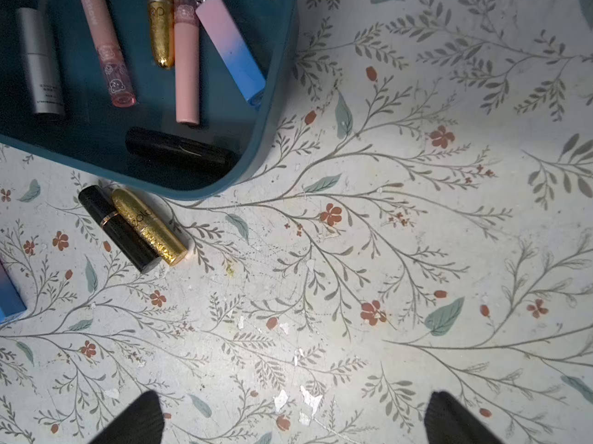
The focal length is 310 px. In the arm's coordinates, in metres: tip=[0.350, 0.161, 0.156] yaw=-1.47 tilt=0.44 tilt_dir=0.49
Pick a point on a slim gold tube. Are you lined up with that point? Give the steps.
Slim gold tube: pixel (130, 206)
Spot straight below the gripper: (334, 293)
Gap right in the image ~ -0.159 m
Gap up in the image ~ 0.061 m
Image right, in the arm's axes = (cos(yaw), sin(yaw)) = (cos(-1.47), sin(-1.47)) = (0.101, -0.995)
Image up, in the arm's axes = (-sin(yaw), cos(yaw)) = (0.995, 0.101)
Move = gap right * image right + gap up * image up = -0.159 * (0.101, -0.995) + 0.061 * (0.995, 0.101) = (0.045, 0.164) m
Goal = tip + move = (0.350, 0.161) + (0.045, 0.164) = (0.395, 0.325) m
Distance to move = sqrt(0.045**2 + 0.164**2) = 0.170 m
Lined up (within 0.02 m)? 0.170 >= 0.02, so no
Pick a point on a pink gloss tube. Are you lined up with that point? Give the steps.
Pink gloss tube: pixel (99, 20)
Spot straight below the gripper: (334, 293)
Gap right in the image ~ -0.173 m
Gap up in the image ~ 0.189 m
Image right, in the arm's axes = (cos(yaw), sin(yaw)) = (cos(-1.47), sin(-1.47)) = (0.101, -0.995)
Image up, in the arm's axes = (-sin(yaw), cos(yaw)) = (0.995, 0.101)
Move = gap right * image right + gap up * image up = -0.173 * (0.101, -0.995) + 0.189 * (0.995, 0.101) = (0.171, 0.191) m
Goal = tip + move = (0.350, 0.161) + (0.171, 0.191) = (0.521, 0.352) m
Distance to move = sqrt(0.171**2 + 0.191**2) = 0.256 m
Lined up (within 0.02 m)? 0.256 >= 0.02, so no
